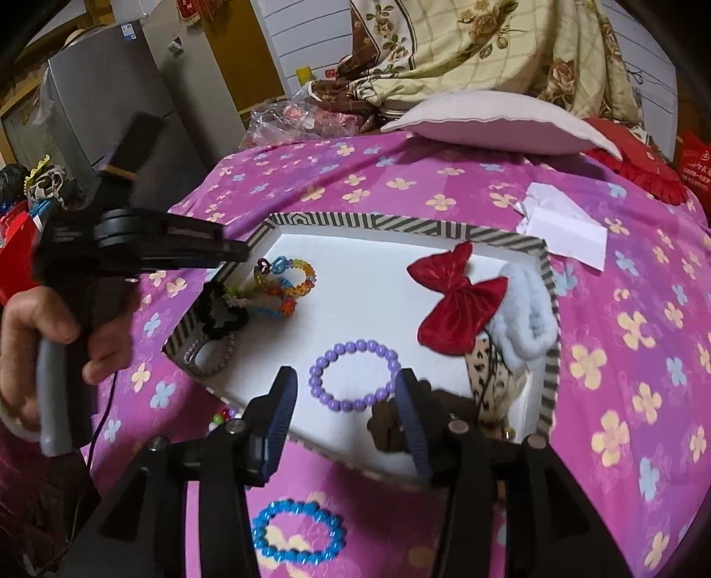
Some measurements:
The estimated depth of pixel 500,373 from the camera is 16 centimetres.
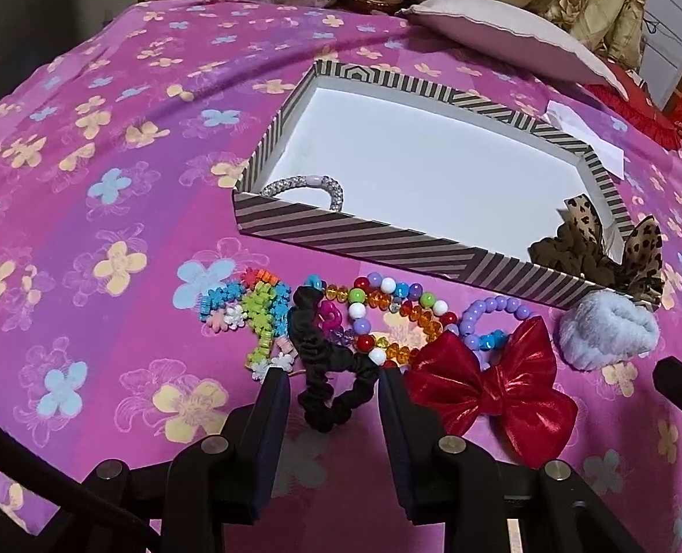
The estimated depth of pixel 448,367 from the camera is 16 centimetres.
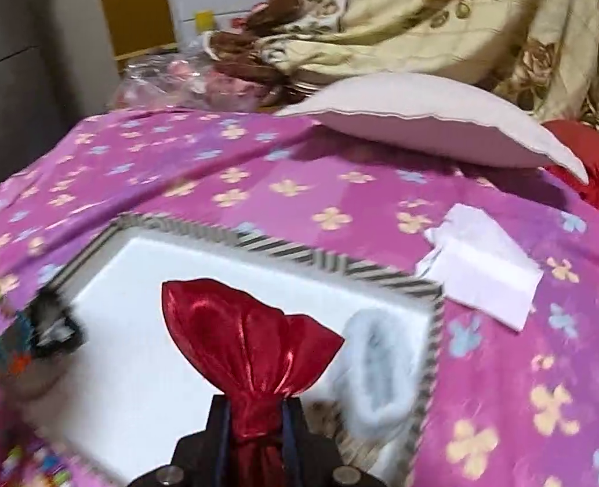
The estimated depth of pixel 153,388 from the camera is 23 centimetres.
